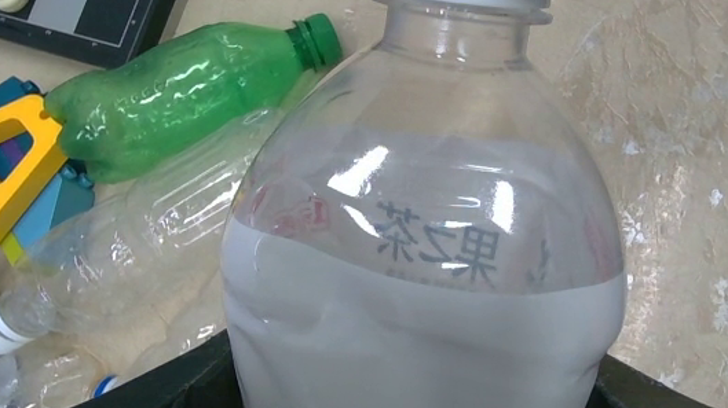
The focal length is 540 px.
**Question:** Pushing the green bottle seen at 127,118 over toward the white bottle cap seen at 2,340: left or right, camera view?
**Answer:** Left

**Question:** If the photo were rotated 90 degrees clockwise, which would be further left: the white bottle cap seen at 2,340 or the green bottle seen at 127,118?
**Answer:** The white bottle cap

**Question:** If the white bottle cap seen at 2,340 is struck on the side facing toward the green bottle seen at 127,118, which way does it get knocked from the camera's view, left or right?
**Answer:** Left

